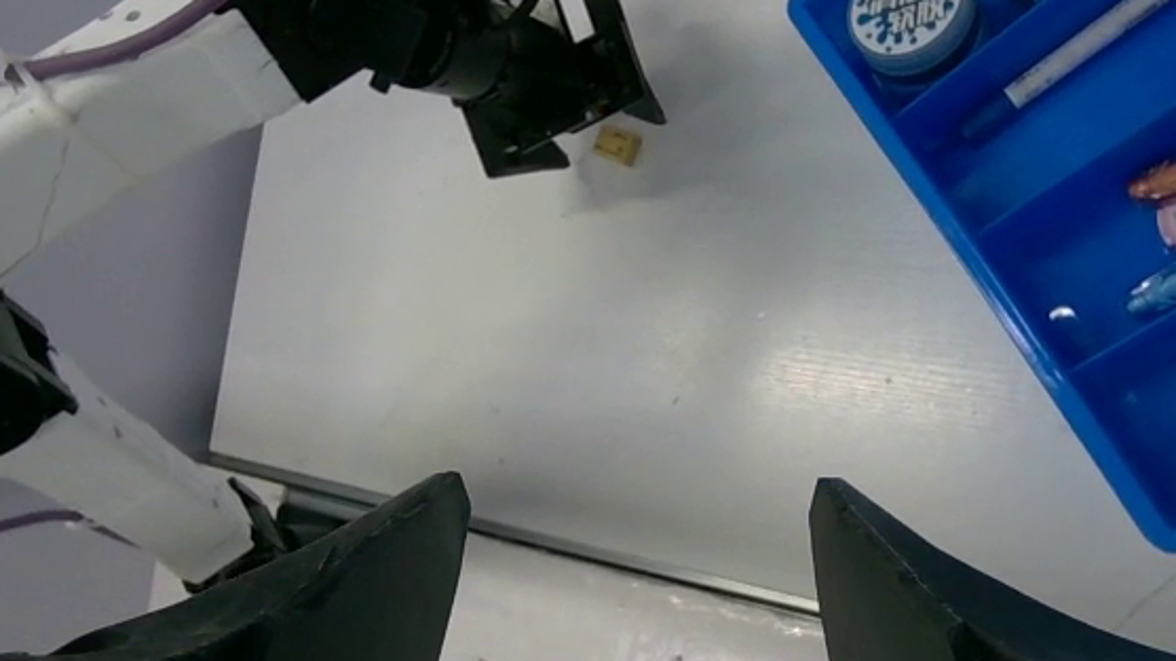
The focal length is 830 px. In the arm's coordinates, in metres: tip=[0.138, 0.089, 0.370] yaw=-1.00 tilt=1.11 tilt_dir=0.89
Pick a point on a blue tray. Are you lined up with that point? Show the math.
Blue tray: at (1035, 212)
Where the gripper would land if lowered straight down: (1010, 506)
Gap right in the image ≈ 0.028 m
Gap up in the image ≈ 0.146 m
Image right, in the arm's axes = (cos(yaw), sin(yaw)) = (cos(-1.00), sin(-1.00)) = (0.540, -0.841)
Image up, in the arm's axes = (-sin(yaw), cos(yaw)) = (0.841, 0.540)
Move = gap right · image right + gap up · image up = 0.028 · (0.540, -0.841) + 0.146 · (0.841, 0.540) = (0.138, 0.055) m
Goal = tip + move = (0.138, 0.089) + (0.138, 0.055) = (0.276, 0.144) m
Length of the move = √(0.138² + 0.055²) = 0.149 m
Lined up (within 0.02 m)? 0.149 ≥ 0.02, so no
